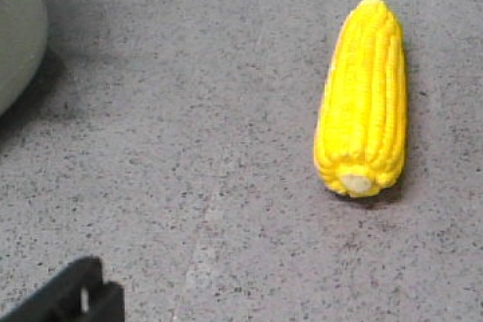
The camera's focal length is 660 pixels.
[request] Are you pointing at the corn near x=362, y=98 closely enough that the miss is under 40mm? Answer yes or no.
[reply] No
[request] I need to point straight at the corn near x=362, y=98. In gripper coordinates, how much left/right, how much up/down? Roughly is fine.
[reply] Right by 3cm, down by 5cm
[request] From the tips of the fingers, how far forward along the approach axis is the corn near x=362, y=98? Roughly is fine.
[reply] 26cm
